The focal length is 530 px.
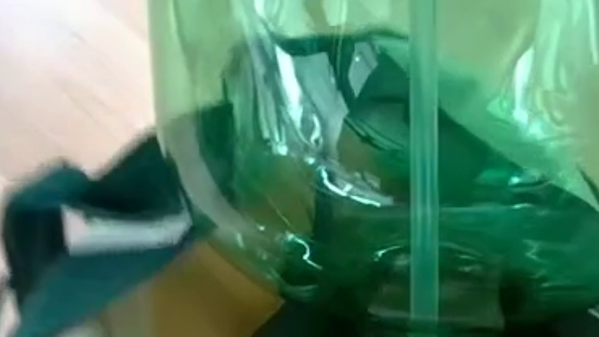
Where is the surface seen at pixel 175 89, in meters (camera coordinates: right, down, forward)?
(-0.060, -0.038, 0.277)

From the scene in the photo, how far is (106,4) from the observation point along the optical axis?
0.296 meters

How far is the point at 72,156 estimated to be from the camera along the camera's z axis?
0.264 metres

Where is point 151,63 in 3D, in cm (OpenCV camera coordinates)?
(-7.3, -5.2, 28.3)

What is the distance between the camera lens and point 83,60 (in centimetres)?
28.4

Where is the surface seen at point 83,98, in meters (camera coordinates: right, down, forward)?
(-0.103, -0.033, 0.275)

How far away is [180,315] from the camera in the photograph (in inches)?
9.05

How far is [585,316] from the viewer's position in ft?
0.252

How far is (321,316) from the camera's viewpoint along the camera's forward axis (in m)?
0.083

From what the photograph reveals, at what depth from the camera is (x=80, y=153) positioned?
26.4 centimetres

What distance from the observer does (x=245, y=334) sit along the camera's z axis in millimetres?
223

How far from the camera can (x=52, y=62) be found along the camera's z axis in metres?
0.285
